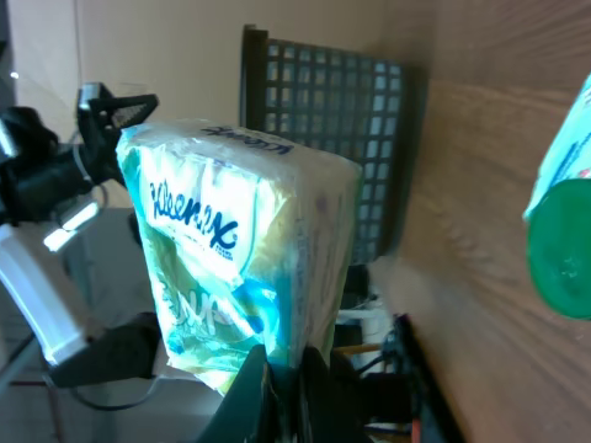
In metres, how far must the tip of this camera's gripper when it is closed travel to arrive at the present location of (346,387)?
0.46

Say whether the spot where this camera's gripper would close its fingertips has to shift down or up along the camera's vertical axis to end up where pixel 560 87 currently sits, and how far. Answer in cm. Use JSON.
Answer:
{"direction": "up", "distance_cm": 14.0}

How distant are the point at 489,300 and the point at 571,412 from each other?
129 millimetres

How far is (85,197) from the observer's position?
537 millimetres

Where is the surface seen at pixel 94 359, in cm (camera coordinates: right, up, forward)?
(-24.3, -16.7, 47.8)

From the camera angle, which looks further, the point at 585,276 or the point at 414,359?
the point at 414,359

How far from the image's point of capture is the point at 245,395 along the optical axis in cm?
6.8

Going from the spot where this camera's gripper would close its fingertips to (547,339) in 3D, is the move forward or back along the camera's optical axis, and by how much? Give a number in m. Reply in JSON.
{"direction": "forward", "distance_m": 0.222}

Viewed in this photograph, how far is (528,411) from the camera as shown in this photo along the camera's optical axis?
333mm

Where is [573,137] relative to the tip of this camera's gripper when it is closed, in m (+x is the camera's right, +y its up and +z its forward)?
(0.185, 0.090, 0.169)

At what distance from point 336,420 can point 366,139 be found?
58.7 centimetres

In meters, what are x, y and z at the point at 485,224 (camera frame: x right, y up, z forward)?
(0.198, -0.003, 0.418)

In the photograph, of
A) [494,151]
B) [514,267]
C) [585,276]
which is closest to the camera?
[585,276]

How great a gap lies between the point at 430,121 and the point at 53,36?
833 millimetres

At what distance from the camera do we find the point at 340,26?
882 mm

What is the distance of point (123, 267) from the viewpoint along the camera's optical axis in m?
3.49

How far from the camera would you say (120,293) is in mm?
3553

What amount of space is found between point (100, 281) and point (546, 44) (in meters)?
3.78

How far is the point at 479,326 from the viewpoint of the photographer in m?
0.42

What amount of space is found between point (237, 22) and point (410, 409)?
0.82 meters

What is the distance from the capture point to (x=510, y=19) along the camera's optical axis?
1.276 ft

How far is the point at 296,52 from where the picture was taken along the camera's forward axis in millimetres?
566

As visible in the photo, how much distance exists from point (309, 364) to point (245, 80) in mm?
520

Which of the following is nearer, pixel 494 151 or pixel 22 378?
pixel 494 151

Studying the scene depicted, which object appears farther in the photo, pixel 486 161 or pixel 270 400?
pixel 486 161

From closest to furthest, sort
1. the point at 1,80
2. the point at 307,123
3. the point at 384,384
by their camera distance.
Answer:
the point at 384,384, the point at 307,123, the point at 1,80

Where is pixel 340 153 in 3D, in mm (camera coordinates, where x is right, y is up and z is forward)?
(69, 106, 621)
